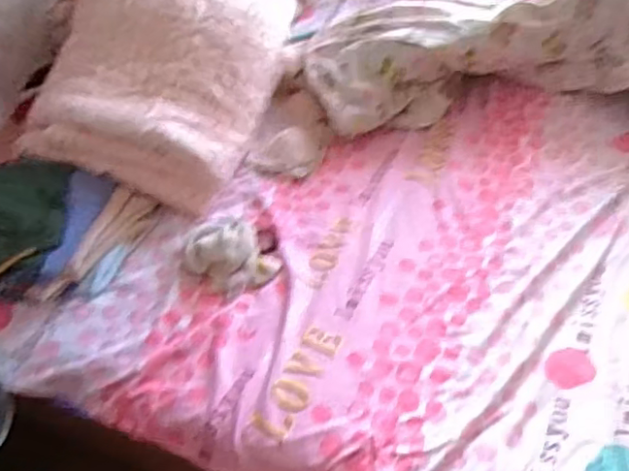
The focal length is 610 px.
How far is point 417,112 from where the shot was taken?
60.10 inches

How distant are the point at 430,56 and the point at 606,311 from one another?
67.5 centimetres

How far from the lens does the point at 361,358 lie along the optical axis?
108.0cm

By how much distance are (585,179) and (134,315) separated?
3.188 ft

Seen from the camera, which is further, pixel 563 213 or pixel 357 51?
pixel 357 51

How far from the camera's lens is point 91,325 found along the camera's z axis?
4.000 feet

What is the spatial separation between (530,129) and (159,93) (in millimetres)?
847

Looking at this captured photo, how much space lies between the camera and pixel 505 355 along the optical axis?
1.026 metres

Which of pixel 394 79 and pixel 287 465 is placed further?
pixel 394 79

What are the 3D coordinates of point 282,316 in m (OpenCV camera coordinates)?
(-0.055, 0.153, 1.156)

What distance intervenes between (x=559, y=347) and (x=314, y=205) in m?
0.588

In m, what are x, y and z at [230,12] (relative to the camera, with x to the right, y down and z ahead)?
(-0.185, -0.507, 1.433)

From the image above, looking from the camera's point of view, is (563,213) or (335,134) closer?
(563,213)

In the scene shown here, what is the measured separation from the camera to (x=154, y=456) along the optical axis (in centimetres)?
169.6

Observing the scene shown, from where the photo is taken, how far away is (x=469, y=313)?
3.618ft

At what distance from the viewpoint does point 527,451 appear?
905mm

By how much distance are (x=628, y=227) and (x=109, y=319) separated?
3.410ft

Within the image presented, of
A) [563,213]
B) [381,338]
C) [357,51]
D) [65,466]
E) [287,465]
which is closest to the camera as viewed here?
[287,465]

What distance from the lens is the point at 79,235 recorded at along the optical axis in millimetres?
1260

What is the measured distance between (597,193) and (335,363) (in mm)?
671

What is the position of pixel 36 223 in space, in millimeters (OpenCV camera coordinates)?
(-521, -21, 1217)

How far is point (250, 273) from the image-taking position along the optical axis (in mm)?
1212

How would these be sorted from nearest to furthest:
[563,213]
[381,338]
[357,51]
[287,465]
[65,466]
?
[287,465] → [381,338] → [563,213] → [357,51] → [65,466]
